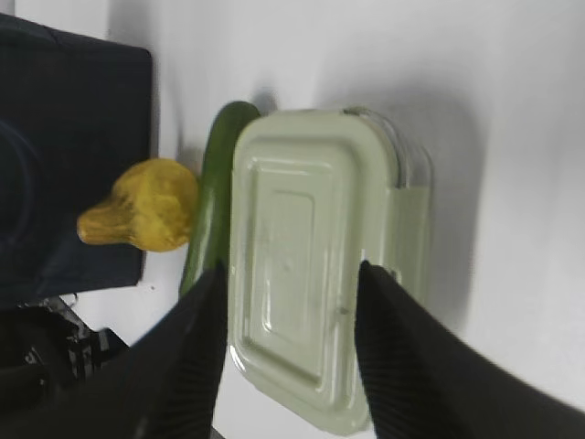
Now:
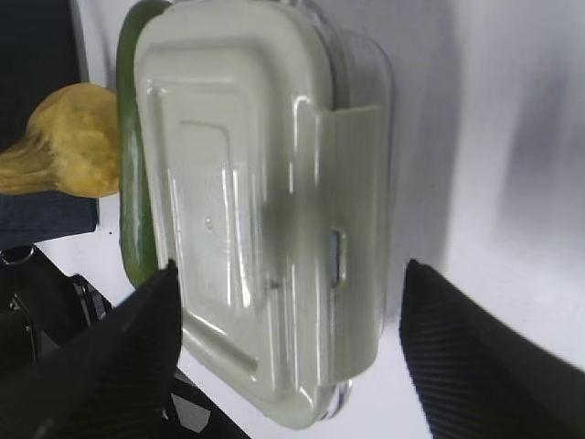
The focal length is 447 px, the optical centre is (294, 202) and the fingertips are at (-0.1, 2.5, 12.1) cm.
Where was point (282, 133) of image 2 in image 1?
[360, 201]
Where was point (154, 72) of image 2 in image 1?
[258, 155]
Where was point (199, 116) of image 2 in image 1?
[291, 187]
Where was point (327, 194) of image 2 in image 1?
[390, 245]
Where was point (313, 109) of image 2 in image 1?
[386, 186]
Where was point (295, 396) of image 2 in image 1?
[351, 405]
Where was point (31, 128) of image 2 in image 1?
[117, 191]
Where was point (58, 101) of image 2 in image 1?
[143, 171]
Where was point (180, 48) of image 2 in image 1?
[282, 140]
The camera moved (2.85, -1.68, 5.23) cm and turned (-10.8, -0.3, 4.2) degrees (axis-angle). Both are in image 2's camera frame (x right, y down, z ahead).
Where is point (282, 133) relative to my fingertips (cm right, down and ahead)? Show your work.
Match in image 1: (360, 201)
Lens distortion: small
Without the rotation = (360, 201) rotated by (10.8, 0.3, -4.2) degrees = (360, 111)
Disparity in x = 360 − 282 = 78 px
Pixels from centre = 360 − 294 = 66 px
Depth = (focal length × move right − pixels from centre × move ahead) ÷ disparity = (447 × 2.85 − 66 × 5.23) ÷ 78 = (1273.95 − 345.18) ÷ 78 = 928.77 ÷ 78 = 11.9 cm
Right of the camera = (x − centre x) × depth ÷ focal length = (282 − 294) × 11.9 ÷ 447 = -0.3 cm
Down from the camera = (y − centre y) × depth ÷ focal length = (133 − 202) × 11.9 ÷ 447 = -1.8 cm
Offset = (right, down, depth) − fingertips = (-0.3, -1.8, 11.9) − (-0.1, 2.5, 12.1) = (-0.2, -4.3, -0.2) cm
Between the fingers? no
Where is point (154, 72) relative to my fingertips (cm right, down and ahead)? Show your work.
Match in image 1: (258, 155)
Lens distortion: small
Without the rotation = (258, 155) rotated by (10.8, 0.3, -4.2) degrees = (252, 70)
Disparity in x = 252 − 154 = 98 px
Pixels from centre = 252 − 294 = -42 px
Depth = (focal length × move right − pixels from centre × move ahead) ÷ disparity = (447 × 2.85 − (-42) × 5.23) ÷ 98 = (1273.95 − (-219.66)) ÷ 98 = 1493.61 ÷ 98 = 15.2 cm
Right of the camera = (x − centre x) × depth ÷ focal length = (154 − 294) × 15.2 ÷ 447 = -4.8 cm
Down from the camera = (y − centre y) × depth ÷ focal length = (72 − 202) × 15.2 ÷ 447 = -4.4 cm
Offset = (right, down, depth) − fingertips = (-4.8, -4.4, 15.2) − (-0.1, 2.5, 12.1) = (-4.7, -6.9, 3.1) cm
Between the fingers? no
